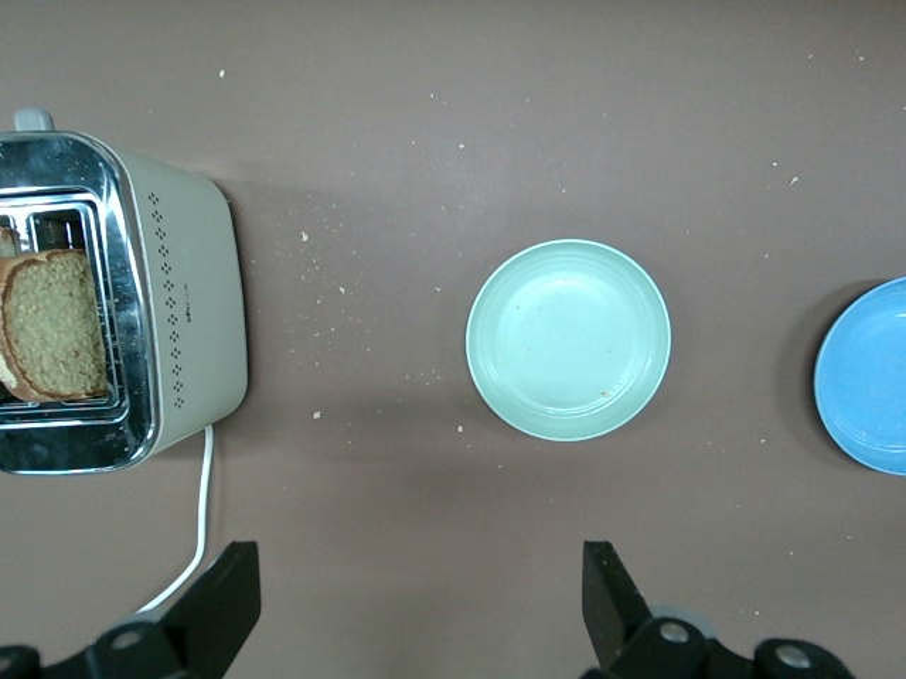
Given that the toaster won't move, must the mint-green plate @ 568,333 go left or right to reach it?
Left
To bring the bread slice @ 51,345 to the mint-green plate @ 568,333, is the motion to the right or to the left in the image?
Right
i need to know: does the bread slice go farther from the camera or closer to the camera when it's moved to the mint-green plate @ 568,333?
Farther
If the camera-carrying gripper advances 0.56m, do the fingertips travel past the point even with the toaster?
Yes
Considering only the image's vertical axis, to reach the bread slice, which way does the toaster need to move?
Down
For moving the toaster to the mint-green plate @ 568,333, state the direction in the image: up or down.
Down
